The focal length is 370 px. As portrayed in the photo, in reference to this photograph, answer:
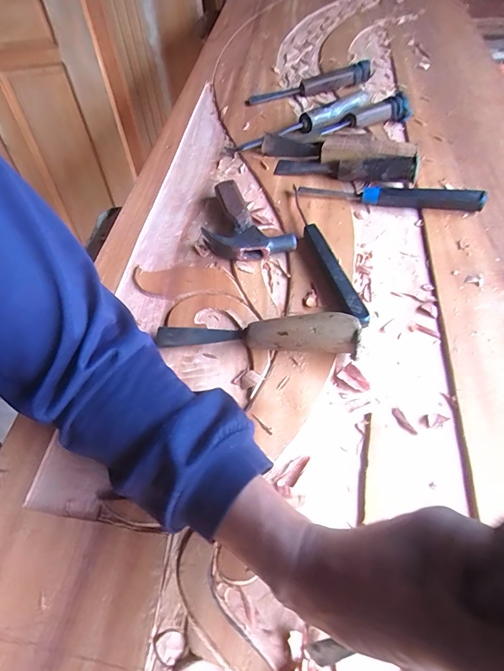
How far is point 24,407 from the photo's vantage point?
294 millimetres

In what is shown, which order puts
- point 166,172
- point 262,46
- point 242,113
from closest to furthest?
point 166,172 → point 242,113 → point 262,46

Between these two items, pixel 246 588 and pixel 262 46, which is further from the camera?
pixel 262 46

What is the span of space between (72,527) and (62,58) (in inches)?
53.84

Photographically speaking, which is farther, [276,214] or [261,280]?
[276,214]

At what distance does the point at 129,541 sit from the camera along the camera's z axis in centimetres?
28.9

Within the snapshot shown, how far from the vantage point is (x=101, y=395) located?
27.3 cm

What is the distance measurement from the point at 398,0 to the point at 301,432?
3.191ft

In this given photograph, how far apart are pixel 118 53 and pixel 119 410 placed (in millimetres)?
1407

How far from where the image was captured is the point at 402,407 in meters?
0.337

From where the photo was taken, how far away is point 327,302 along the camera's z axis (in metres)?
0.401

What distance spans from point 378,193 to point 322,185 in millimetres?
77

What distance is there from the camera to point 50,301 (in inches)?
9.90

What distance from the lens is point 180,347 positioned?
38.8 cm

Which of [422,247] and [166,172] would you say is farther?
[166,172]

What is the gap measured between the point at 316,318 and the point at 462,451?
16.7cm

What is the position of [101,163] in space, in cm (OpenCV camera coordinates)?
(-54.7, -62.4, 135.2)

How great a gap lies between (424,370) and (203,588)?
264mm

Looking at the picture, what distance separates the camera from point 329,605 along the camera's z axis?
190mm

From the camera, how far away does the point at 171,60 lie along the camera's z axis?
1.219 meters

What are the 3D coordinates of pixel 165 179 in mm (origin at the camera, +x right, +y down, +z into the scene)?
(-130, -234, 561)

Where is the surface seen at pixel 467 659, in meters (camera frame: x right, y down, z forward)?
(0.088, 0.132, 0.152)

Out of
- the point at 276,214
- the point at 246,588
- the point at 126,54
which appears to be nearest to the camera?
the point at 246,588
